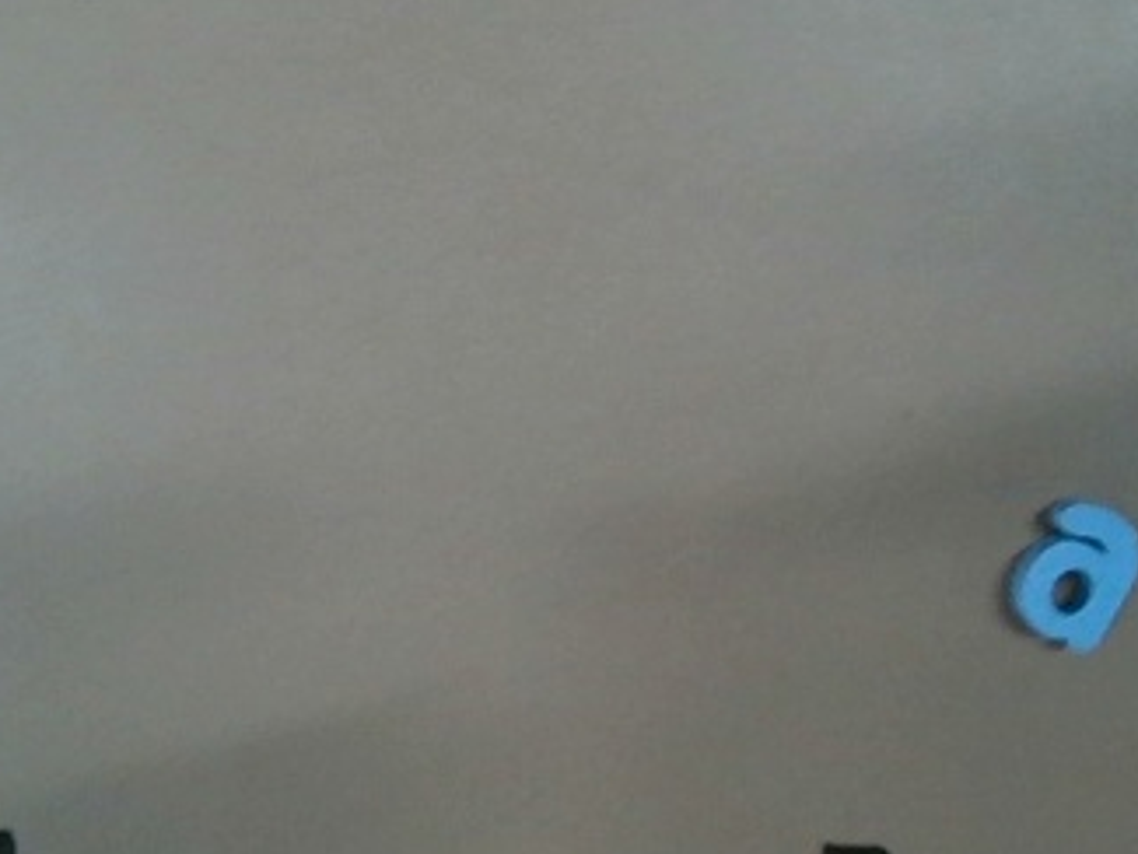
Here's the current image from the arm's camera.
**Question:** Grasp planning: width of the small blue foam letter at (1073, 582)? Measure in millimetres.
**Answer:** approximately 25 millimetres

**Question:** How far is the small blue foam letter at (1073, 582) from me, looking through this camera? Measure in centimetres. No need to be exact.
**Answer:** approximately 33 centimetres

